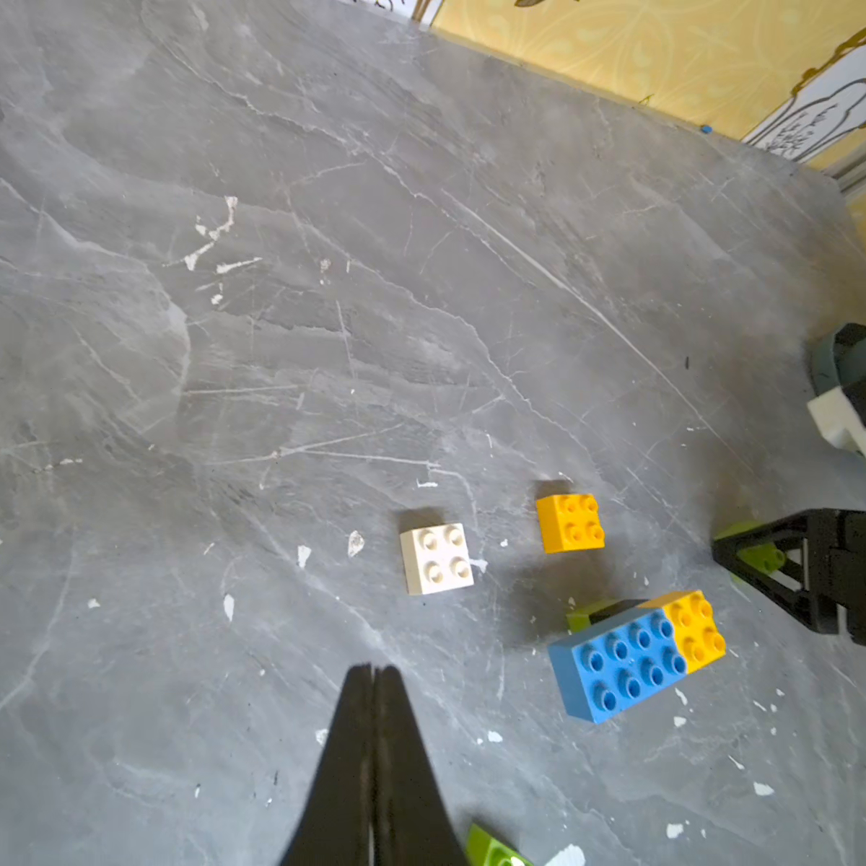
Width across the white brick at pixel (436, 558), please.

1.4 inches wide.

Work out how far the yellow square is from the camera's viewpoint.

The yellow square sits about 10.0 inches away.

How far is it from the long blue brick at pixel (618, 662) over to the white brick at pixel (436, 558)?

Around 3.8 inches, point to point.

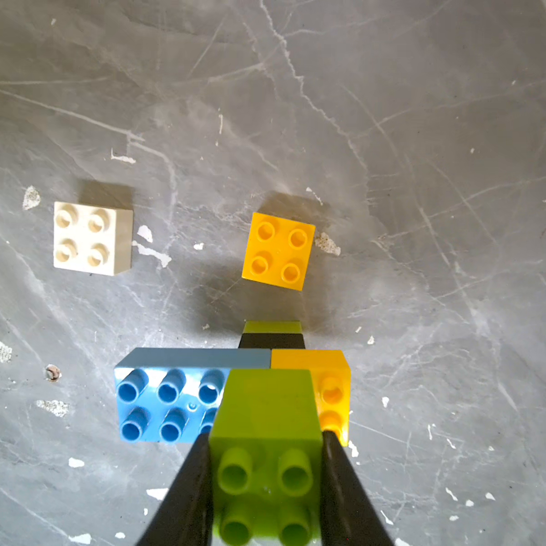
Width across the loose yellow brick at pixel (277, 250), please.

1.1 inches wide.

Work out how far the blue brick at pixel (168, 401) is from the camera's viewpoint.

The blue brick at pixel (168, 401) sits about 4.7 inches away.

How far is it from the blue brick at pixel (168, 401) over to the lime green brick at pixel (266, 401)?

Around 1.9 inches, point to point.

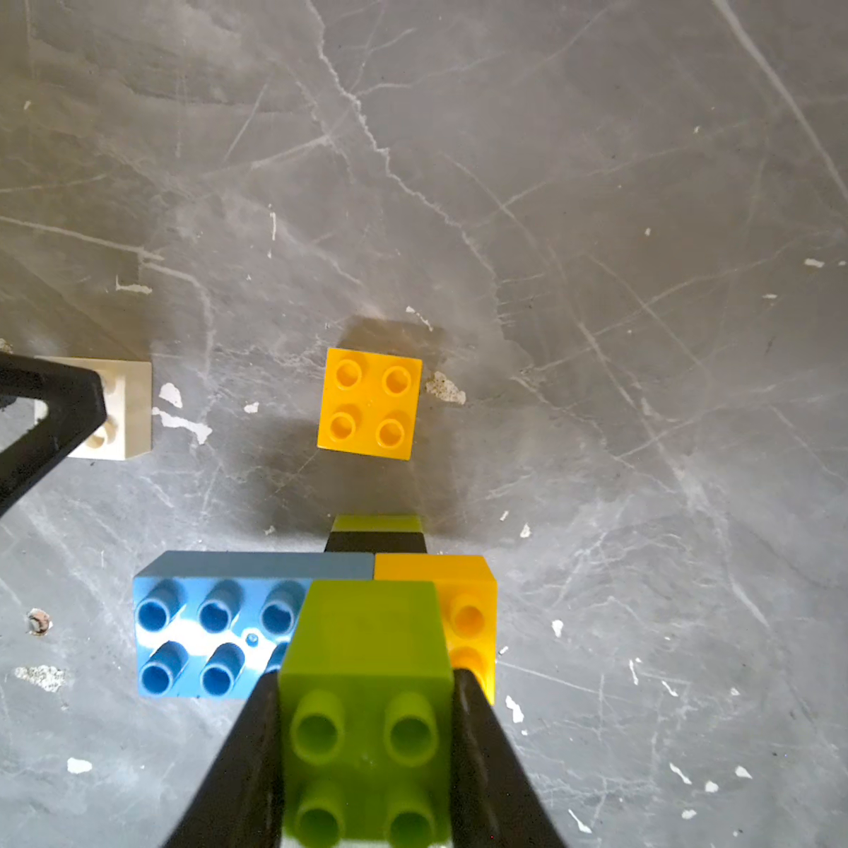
Work out how far the loose yellow brick at pixel (368, 404) is from the camera's viewpoint.

The loose yellow brick at pixel (368, 404) sits about 5.5 inches away.

How far is it from the lime green brick at pixel (365, 646) over to the loose yellow brick at pixel (368, 404)?

Around 2.7 inches, point to point.

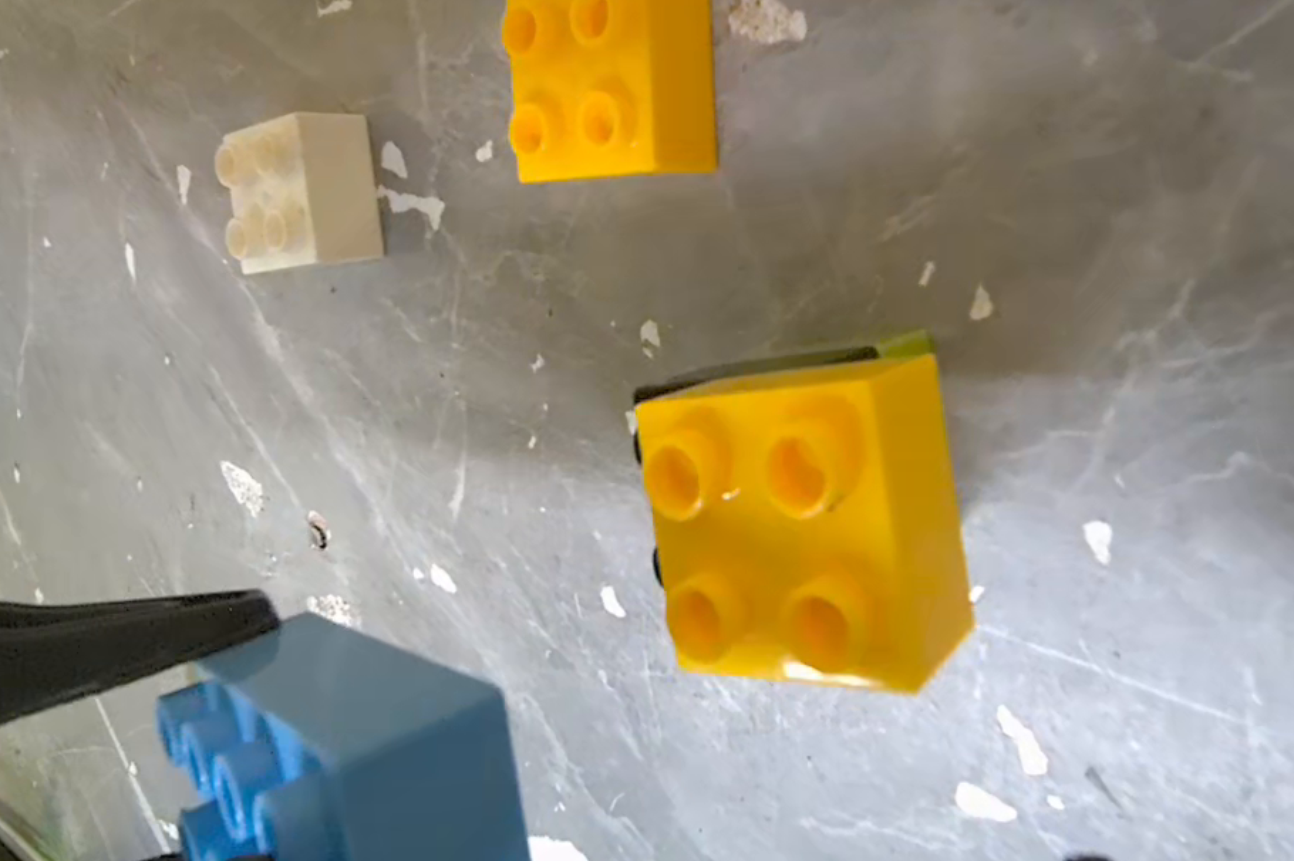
Work out how far the blue brick at pixel (390, 833) is from the camera's viewpoint.

The blue brick at pixel (390, 833) sits about 3.7 inches away.

How far is it from the blue brick at pixel (390, 833) over to the yellow brick at pixel (610, 74)?

Around 4.4 inches, point to point.

